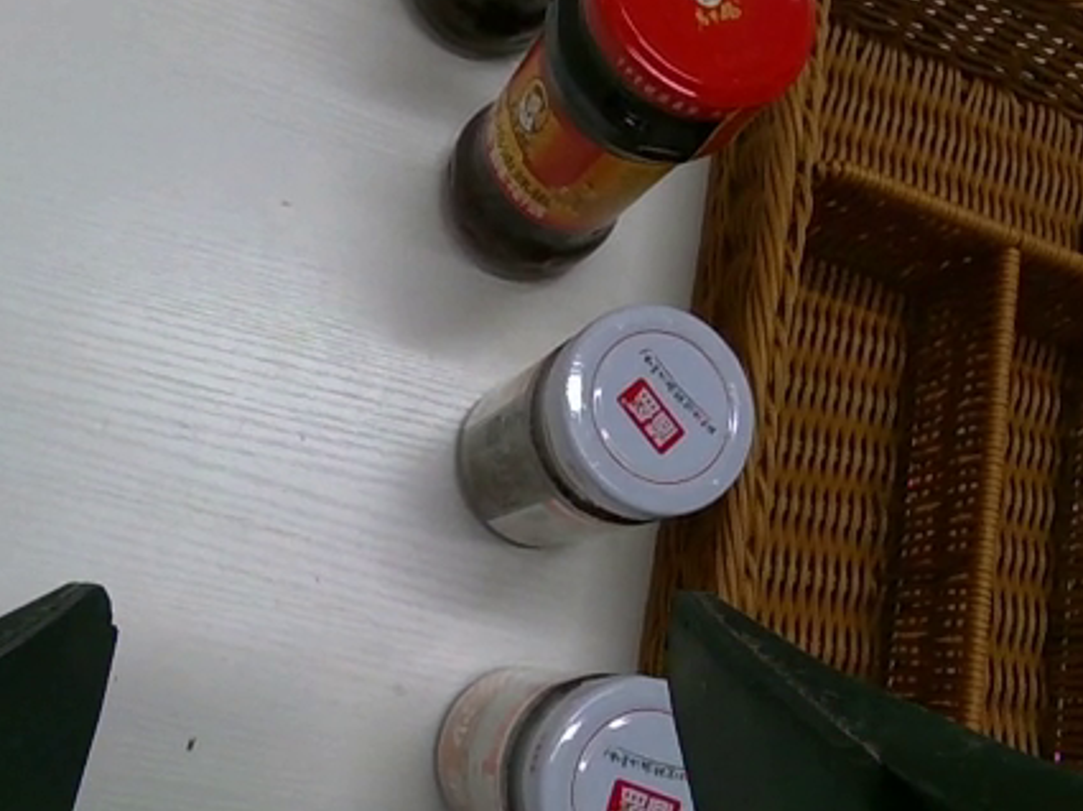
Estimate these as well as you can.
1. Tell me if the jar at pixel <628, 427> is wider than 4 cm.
yes
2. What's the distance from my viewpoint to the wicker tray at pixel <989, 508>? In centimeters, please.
35.2
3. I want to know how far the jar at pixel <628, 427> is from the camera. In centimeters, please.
27.7
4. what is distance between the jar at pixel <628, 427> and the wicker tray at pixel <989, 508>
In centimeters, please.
16.4
